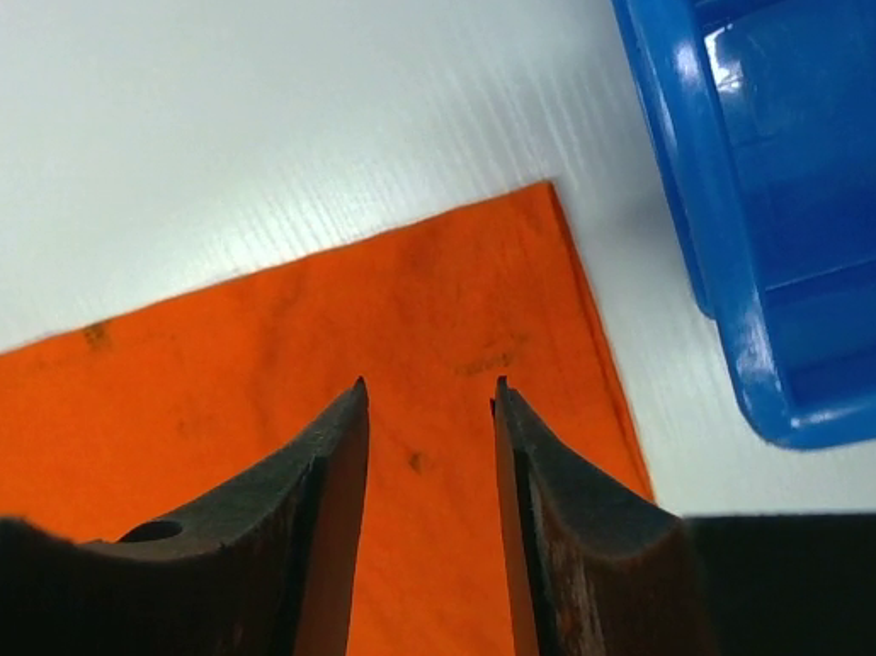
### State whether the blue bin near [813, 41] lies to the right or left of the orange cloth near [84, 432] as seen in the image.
right

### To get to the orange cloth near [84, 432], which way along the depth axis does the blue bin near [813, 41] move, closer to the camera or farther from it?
farther

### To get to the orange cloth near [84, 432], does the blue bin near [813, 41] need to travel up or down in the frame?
down

